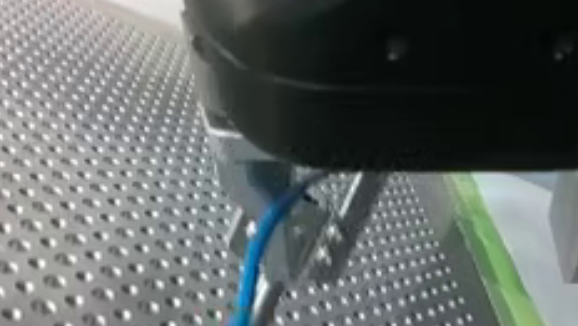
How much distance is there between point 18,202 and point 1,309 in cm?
8.8

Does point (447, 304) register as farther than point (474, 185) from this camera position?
No

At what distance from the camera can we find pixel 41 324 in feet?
1.012

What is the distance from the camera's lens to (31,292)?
32.6cm

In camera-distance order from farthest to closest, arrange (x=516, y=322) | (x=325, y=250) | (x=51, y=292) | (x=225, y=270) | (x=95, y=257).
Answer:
(x=516, y=322), (x=225, y=270), (x=95, y=257), (x=51, y=292), (x=325, y=250)

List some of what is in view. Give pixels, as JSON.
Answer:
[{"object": "blue cable", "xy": [247, 304]}, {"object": "forked clip", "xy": [317, 235]}]

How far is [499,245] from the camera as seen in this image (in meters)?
0.607

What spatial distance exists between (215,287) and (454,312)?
0.162m

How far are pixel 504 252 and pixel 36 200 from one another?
365mm

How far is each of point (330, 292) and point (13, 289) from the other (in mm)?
168

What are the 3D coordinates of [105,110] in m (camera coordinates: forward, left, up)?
(0.539, 0.124, 0.035)

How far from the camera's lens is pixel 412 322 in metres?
0.426

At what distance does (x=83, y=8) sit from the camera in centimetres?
74.7

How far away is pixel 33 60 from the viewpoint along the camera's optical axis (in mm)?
572

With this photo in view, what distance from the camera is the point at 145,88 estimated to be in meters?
0.615

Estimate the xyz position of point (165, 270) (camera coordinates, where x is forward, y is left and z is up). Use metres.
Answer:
(0.380, 0.061, -0.053)

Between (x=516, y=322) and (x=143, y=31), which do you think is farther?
(x=143, y=31)

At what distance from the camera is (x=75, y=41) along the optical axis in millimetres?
649
